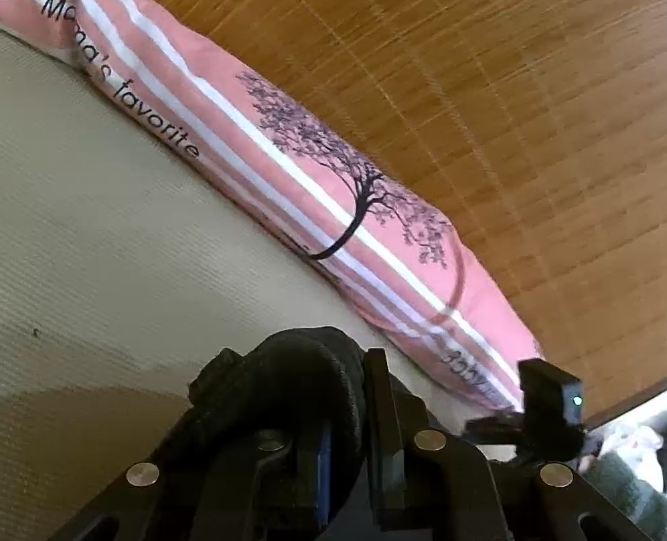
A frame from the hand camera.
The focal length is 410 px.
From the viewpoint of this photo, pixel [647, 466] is 107 centimeters away.
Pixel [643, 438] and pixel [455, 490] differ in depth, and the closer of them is pixel [455, 490].
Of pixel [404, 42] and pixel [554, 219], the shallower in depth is pixel [404, 42].
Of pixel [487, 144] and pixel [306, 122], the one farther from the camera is pixel [487, 144].
